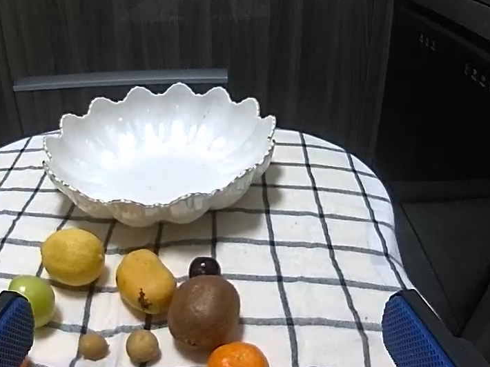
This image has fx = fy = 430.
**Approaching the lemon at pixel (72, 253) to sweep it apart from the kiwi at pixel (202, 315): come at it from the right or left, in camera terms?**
Right

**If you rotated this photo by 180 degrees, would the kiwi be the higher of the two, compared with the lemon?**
Yes

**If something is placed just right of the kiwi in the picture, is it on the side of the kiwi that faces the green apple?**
No

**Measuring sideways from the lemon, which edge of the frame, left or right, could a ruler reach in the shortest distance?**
Left

